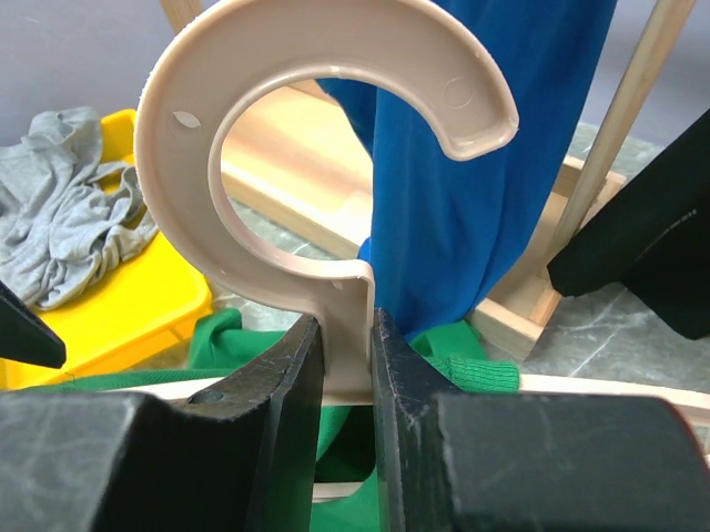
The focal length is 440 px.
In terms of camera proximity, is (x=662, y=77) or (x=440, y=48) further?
(x=662, y=77)

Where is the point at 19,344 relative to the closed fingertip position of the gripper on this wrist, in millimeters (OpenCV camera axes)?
(-139, 15, 32)

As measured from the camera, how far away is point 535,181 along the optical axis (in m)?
0.385

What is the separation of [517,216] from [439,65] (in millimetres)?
346

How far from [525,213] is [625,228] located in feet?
0.272

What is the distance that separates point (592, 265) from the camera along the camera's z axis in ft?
1.225

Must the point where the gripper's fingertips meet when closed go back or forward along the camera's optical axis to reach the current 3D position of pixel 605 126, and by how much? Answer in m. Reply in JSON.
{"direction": "forward", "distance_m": 0.155}

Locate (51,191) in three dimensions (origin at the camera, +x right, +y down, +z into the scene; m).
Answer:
(-0.411, -0.096, 0.569)

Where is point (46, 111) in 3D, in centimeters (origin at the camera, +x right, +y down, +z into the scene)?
(-45.4, -21.8, 61.7)

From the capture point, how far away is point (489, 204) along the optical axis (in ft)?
1.287

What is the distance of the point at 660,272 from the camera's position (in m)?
0.433

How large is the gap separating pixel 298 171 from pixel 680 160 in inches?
16.93

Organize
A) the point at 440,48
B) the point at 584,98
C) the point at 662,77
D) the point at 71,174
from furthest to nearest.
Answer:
the point at 71,174 → the point at 662,77 → the point at 584,98 → the point at 440,48

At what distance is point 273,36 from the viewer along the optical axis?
0.255 ft

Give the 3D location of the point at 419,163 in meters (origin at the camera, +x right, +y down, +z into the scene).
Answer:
(0.038, -0.068, 0.297)

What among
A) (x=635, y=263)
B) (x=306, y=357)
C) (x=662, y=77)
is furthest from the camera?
(x=662, y=77)

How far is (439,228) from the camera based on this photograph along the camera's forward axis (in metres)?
0.364

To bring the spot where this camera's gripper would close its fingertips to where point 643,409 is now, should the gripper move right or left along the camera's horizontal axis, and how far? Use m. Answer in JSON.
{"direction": "right", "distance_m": 0.027}

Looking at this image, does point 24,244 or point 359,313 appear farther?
point 24,244

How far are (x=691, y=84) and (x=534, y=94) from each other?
1.038ft

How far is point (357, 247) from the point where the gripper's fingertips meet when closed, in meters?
0.313

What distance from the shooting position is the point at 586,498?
0.097 ft

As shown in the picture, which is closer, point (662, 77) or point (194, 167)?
point (194, 167)

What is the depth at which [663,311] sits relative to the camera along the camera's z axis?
17.05 inches

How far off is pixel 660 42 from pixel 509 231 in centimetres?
19.0

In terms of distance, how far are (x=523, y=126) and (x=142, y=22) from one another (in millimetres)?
626

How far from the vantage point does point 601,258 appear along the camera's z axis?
0.367 m
